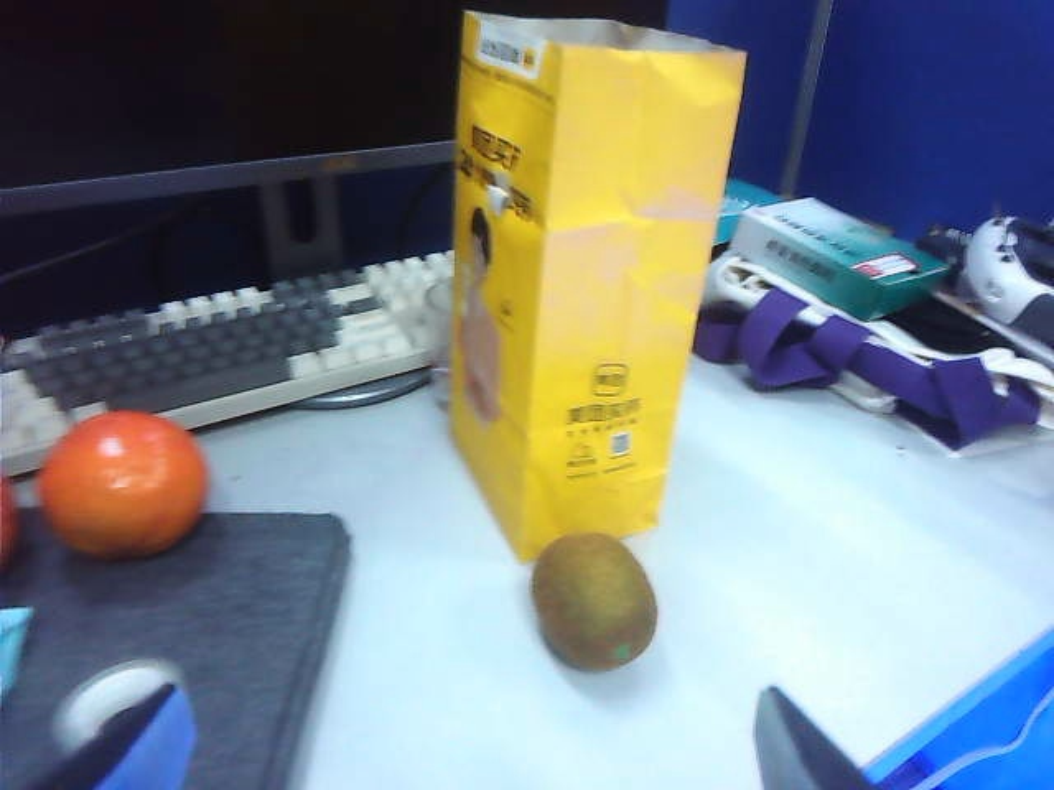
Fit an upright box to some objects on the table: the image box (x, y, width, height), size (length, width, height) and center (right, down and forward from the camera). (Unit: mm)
brown kiwi fruit: [532, 533, 125, 139]; [56, 52, 52]; [32, 111, 376] mm

